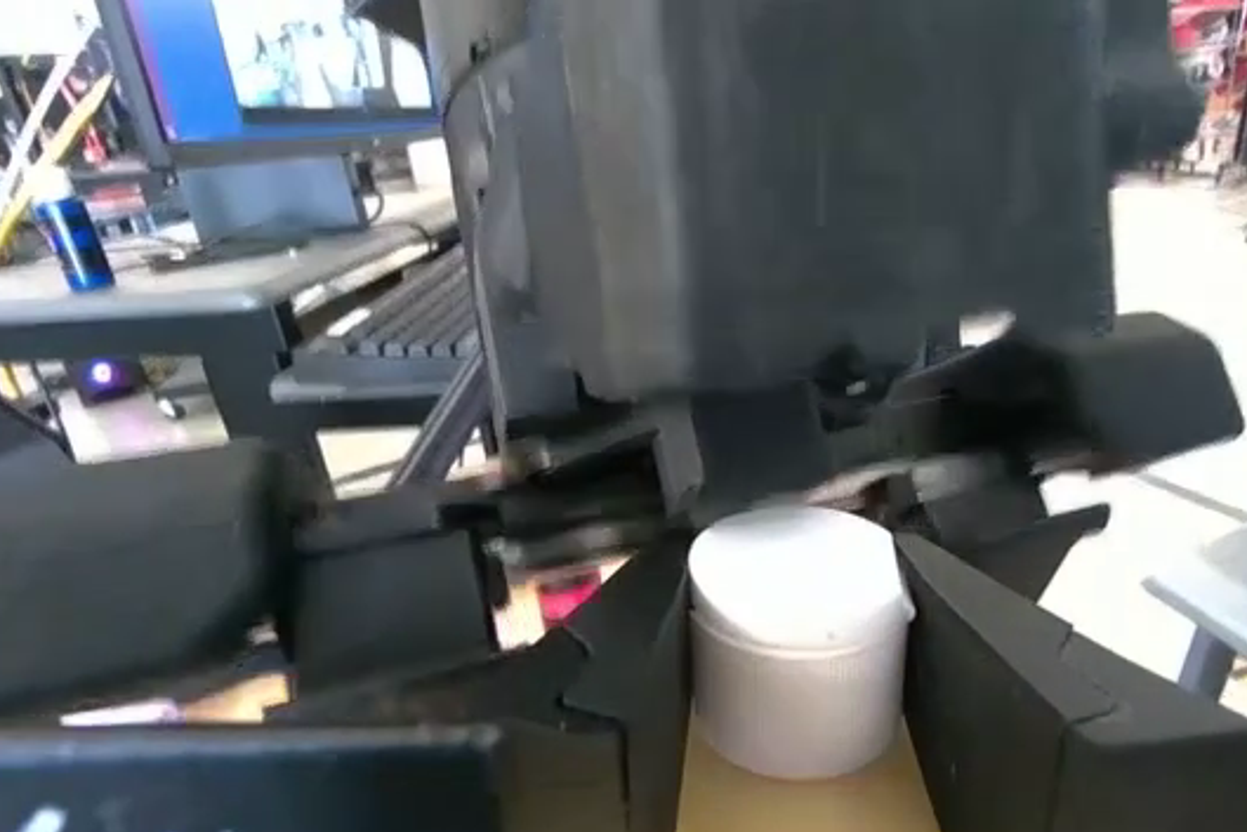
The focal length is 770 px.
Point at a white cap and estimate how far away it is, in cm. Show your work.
Pixel: (797, 599)
Edge pixels: (801, 507), (801, 778)
Apparent size = 778 - 507 = 271 px
Real size: about 3.3 cm
Depth = focal length * real size / apparent size = 770 * 3.3 / 271 = 9.4 cm
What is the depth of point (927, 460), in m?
0.136
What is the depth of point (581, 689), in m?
0.064
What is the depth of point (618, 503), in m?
0.117
